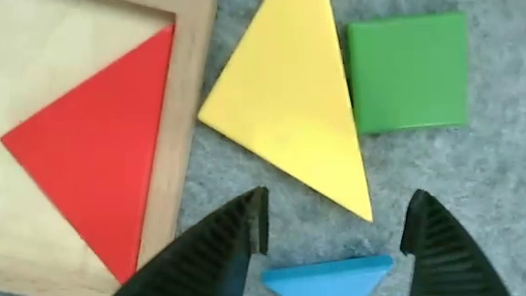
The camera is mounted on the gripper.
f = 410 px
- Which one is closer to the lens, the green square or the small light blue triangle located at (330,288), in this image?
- The green square.
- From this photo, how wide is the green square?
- Approximately 3.6 centimetres.
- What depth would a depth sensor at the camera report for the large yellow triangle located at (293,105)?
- Approximately 13.0 centimetres.
